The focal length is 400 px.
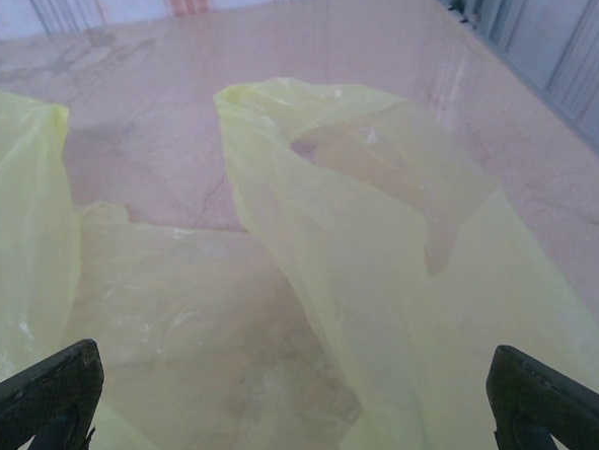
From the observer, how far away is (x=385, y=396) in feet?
0.528

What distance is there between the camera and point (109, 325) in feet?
0.613

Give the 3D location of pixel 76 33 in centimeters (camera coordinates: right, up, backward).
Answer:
(-21.6, 18.5, -38.1)

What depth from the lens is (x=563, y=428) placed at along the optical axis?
0.229 ft

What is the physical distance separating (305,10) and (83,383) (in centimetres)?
39.5

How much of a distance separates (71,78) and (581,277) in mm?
385

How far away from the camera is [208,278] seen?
20.2 centimetres

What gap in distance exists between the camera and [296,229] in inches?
8.41

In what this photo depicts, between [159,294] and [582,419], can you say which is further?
[159,294]

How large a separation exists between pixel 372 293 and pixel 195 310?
0.085 meters

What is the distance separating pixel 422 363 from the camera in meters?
0.168

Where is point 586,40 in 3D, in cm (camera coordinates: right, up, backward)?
(22.2, 14.3, -31.3)

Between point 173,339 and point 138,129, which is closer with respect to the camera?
point 173,339

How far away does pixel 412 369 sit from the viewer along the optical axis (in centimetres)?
16.7

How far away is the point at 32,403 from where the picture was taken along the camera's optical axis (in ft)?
0.223

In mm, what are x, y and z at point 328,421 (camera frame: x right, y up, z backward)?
(12, -78, -157)

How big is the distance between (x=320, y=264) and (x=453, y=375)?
7.7 centimetres

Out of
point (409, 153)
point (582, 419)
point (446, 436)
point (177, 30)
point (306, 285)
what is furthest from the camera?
point (177, 30)

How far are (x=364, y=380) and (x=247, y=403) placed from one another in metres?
0.049

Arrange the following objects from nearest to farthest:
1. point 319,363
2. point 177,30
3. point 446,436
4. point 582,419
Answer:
point 582,419 → point 446,436 → point 319,363 → point 177,30

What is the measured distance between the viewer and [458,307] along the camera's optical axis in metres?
0.184

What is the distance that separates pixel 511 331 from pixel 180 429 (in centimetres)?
14.7

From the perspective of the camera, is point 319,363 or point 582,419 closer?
point 582,419
